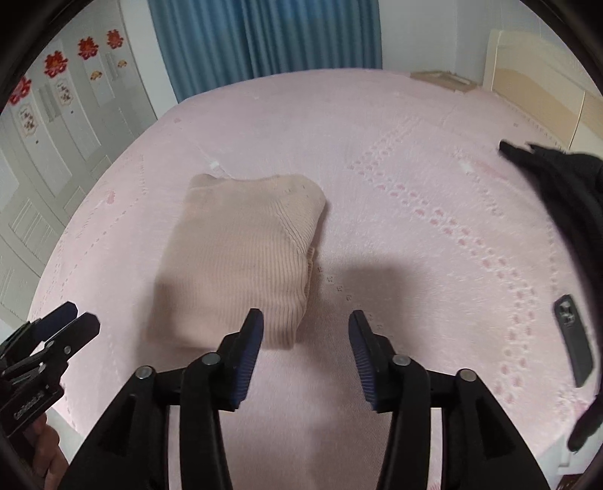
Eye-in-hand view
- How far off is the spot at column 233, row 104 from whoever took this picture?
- Approx. 79.1 centimetres
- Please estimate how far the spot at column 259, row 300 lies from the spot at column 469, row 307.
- Approx. 23.7 centimetres
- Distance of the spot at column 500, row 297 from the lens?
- Approx. 21.9 centimetres
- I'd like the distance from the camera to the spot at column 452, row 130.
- Approx. 49.4 centimetres
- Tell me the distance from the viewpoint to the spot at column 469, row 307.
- Approx. 22.2 centimetres
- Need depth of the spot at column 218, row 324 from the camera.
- Approx. 20.6 centimetres
